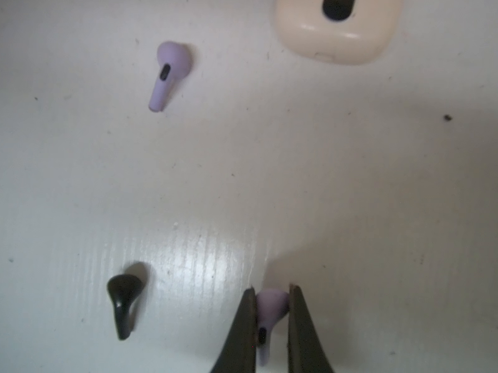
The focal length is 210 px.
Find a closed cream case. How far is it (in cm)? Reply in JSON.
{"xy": [337, 33], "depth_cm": 8.7}
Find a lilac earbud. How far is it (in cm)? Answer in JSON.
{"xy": [270, 310], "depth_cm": 9.0}
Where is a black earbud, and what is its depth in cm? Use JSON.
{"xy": [122, 300], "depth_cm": 9.9}
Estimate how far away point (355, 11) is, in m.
0.084
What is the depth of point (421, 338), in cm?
10.0
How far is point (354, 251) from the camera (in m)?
0.103
